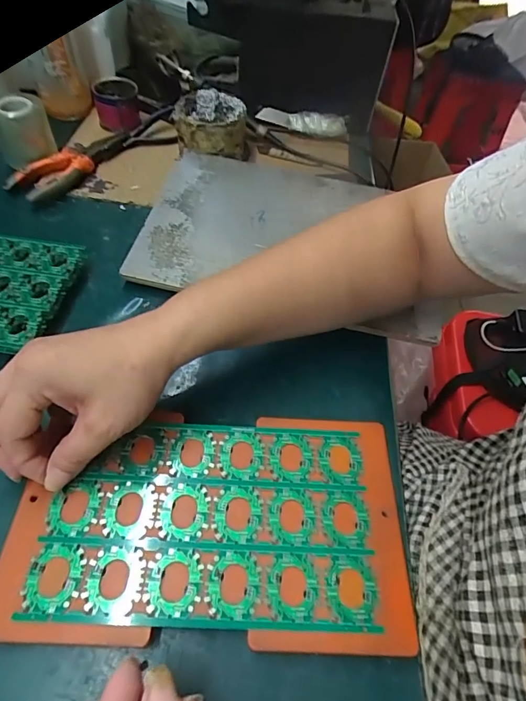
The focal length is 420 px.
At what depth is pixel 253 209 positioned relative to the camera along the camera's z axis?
1.483 feet

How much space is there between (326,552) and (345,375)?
0.148m

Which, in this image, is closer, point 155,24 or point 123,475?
point 123,475

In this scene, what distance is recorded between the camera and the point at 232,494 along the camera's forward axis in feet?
0.893

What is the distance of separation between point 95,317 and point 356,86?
611 mm

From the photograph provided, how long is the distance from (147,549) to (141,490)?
0.120ft

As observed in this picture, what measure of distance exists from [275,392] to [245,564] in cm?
13.4

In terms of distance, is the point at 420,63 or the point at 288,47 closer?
the point at 288,47

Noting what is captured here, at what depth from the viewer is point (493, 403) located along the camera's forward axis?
25.88 inches

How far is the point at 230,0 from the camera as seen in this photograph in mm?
499

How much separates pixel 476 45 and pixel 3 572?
217.1 centimetres

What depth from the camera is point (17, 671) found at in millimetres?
226

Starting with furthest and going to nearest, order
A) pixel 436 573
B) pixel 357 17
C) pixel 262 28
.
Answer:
pixel 262 28 → pixel 357 17 → pixel 436 573

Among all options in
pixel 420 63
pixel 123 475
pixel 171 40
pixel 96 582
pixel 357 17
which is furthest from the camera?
pixel 420 63

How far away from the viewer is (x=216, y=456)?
288mm

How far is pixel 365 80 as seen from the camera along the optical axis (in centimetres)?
69.0

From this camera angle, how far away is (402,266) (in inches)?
12.48

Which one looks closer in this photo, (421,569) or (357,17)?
(421,569)

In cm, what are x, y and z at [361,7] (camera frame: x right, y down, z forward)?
(12.1, -42.1, 51.4)

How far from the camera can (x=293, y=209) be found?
454mm

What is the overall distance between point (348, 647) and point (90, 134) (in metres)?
0.676

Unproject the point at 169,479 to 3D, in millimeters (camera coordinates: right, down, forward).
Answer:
(-61, 85, 276)

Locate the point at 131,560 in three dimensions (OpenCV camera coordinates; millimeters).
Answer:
(-77, 123, 246)
